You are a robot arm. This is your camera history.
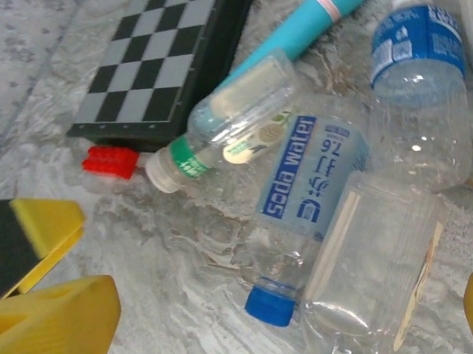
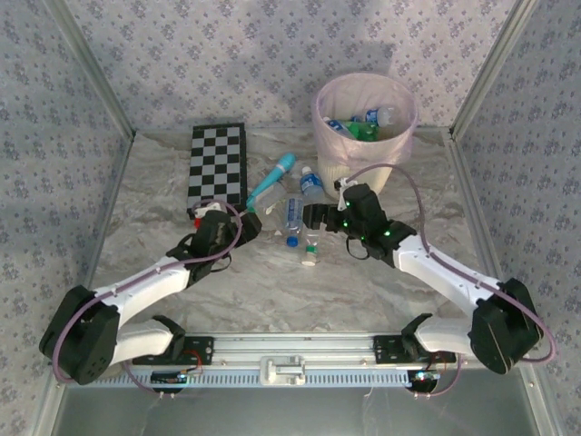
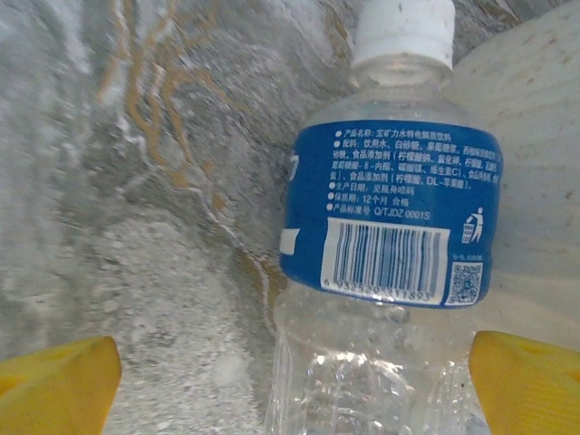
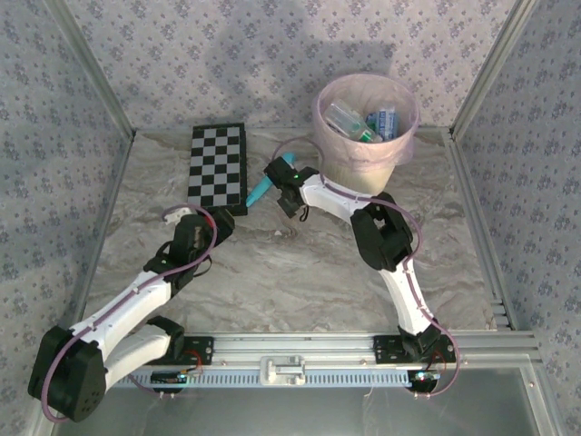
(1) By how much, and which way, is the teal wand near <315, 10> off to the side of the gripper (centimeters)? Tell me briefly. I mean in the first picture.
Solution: Should be 2.4 centimeters right.
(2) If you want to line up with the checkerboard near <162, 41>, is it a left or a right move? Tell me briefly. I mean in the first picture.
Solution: Left for the checkerboard near <162, 41>.
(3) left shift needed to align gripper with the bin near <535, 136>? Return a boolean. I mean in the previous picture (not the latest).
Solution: False
